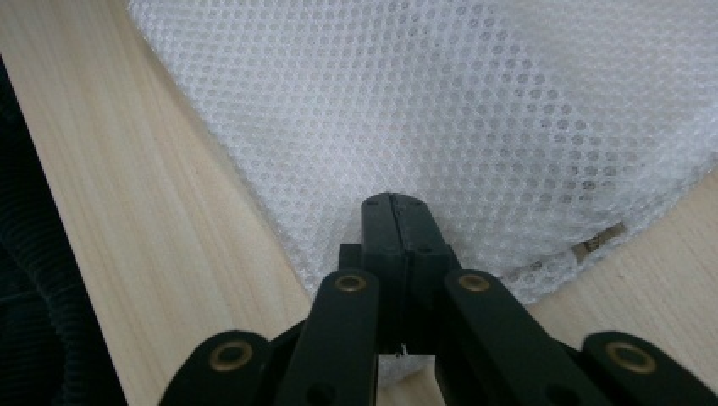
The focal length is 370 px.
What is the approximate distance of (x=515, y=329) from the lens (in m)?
0.053

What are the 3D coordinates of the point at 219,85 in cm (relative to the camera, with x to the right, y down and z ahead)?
(-4.8, -4.1, 12.7)

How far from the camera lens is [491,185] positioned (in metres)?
0.094

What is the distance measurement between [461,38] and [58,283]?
0.163 metres

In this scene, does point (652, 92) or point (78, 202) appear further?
point (78, 202)

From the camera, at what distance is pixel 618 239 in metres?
0.102

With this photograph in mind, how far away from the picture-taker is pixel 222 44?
13.1 cm

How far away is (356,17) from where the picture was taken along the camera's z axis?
116 millimetres

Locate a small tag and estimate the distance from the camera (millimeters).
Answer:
[596, 239], 92 millimeters

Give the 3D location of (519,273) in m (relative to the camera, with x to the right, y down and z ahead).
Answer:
(0.041, 0.018, 0.093)

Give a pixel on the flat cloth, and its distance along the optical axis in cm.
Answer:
(424, 109), 10.2 cm

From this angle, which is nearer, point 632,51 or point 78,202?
point 632,51

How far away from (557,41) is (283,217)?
0.097m

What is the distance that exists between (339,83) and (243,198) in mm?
51

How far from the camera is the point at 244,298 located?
0.396 ft

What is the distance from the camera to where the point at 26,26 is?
0.511ft

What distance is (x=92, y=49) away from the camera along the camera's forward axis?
14.9 centimetres

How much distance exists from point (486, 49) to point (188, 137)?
0.347 ft
